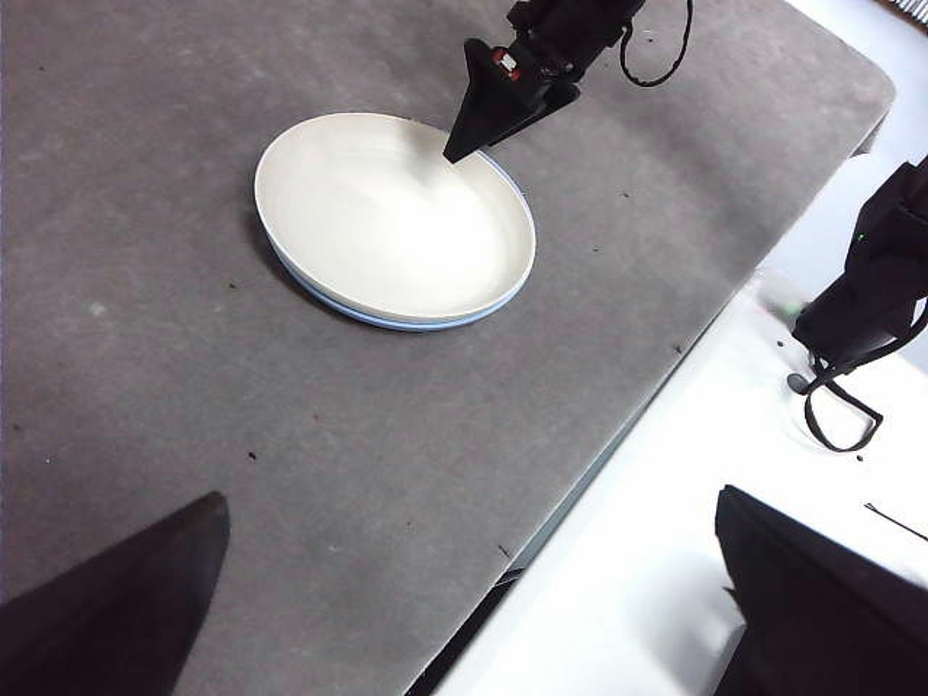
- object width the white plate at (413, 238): 20.3 centimetres
